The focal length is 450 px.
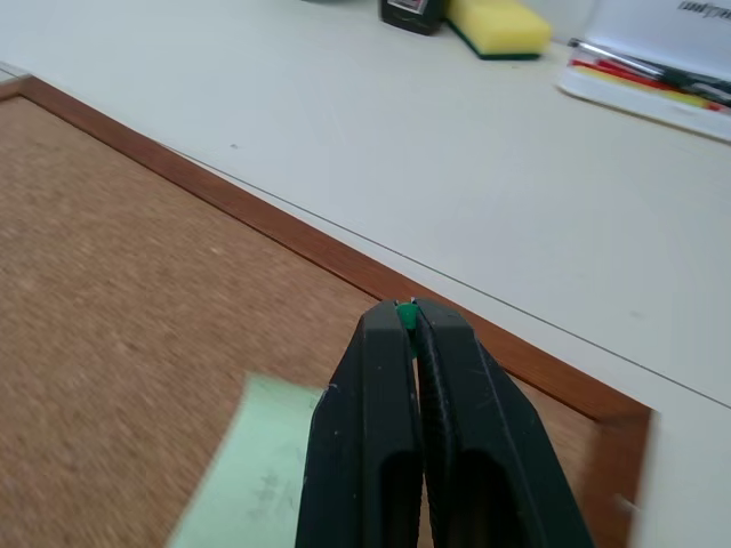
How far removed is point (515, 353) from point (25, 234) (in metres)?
0.219

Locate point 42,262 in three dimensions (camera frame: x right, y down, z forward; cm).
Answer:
(-13.5, -0.5, 18.9)

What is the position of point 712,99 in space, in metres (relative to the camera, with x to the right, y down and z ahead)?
(0.299, -0.147, 0.375)

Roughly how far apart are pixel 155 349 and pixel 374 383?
0.127 metres

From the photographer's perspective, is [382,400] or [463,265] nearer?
[382,400]

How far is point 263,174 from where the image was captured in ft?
0.868

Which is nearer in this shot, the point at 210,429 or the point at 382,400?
the point at 382,400

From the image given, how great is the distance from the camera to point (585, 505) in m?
0.143

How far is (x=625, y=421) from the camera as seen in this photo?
16.5cm

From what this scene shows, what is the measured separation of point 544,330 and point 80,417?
18.9 cm

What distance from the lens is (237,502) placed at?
0.135m

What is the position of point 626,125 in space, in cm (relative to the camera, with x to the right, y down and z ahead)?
(22.4, -12.5, 37.1)

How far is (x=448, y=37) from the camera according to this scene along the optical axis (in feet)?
1.501

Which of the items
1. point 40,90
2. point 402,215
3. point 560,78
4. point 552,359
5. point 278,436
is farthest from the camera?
point 560,78

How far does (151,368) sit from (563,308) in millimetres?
185

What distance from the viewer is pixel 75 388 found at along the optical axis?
15.3 cm

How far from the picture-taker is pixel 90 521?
0.418ft

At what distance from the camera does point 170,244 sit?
0.204 m

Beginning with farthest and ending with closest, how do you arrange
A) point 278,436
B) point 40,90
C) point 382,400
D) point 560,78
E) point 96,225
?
point 560,78
point 40,90
point 96,225
point 278,436
point 382,400

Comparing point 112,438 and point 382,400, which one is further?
point 112,438

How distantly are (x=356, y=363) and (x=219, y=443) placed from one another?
0.094 metres

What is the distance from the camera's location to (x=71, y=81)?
1.027ft

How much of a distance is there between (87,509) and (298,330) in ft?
0.289
